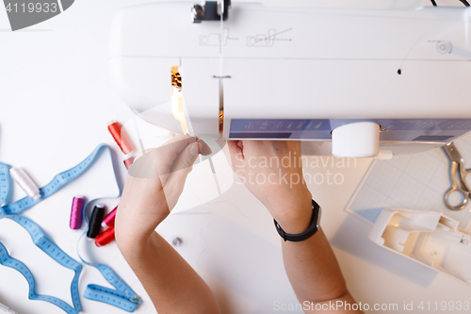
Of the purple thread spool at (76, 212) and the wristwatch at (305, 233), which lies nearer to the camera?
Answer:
The wristwatch
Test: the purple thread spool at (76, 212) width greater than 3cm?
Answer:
Nope
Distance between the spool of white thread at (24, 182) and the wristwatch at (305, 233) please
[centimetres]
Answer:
42cm
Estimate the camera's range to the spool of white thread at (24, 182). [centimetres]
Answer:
51cm
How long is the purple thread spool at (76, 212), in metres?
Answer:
0.05m
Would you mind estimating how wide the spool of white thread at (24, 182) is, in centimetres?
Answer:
2cm
